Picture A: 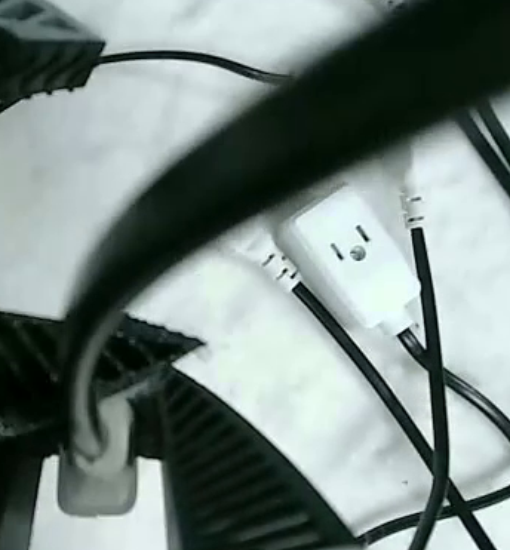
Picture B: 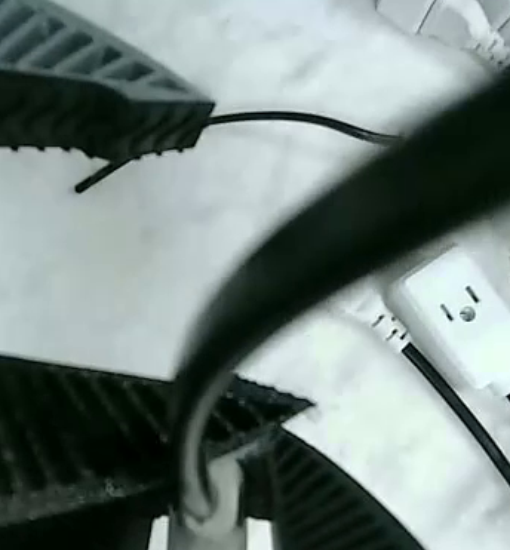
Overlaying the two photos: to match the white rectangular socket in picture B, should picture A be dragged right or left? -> Right
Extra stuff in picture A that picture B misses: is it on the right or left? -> Right
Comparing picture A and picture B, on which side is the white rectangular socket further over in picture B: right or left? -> Right
